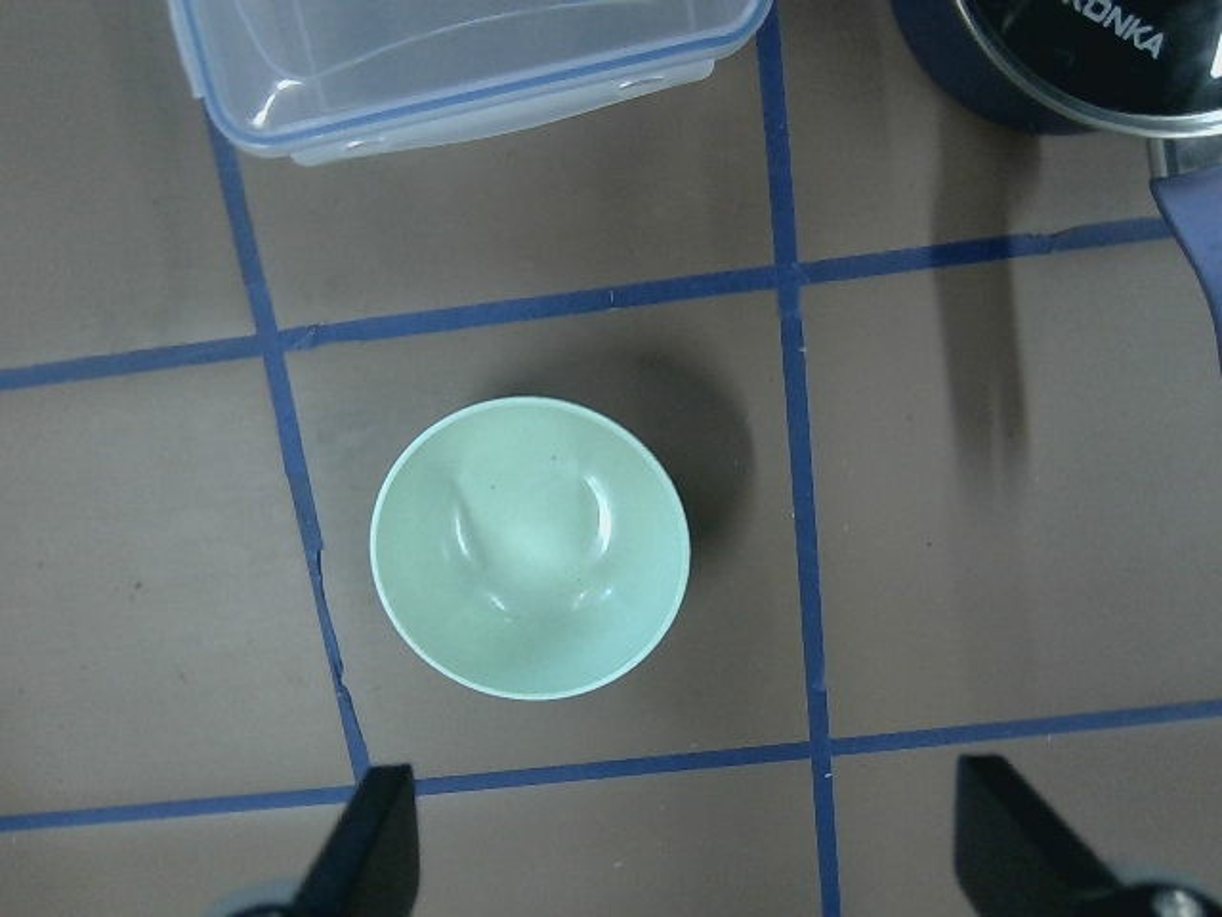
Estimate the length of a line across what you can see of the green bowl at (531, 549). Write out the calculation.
Physical span ≈ 13.4 cm
Edge pixels: (371, 548), (688, 548)
Apparent span = 688 - 371 = 317 px
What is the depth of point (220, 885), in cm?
49.0
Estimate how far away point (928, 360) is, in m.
0.402
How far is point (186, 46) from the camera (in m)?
0.310
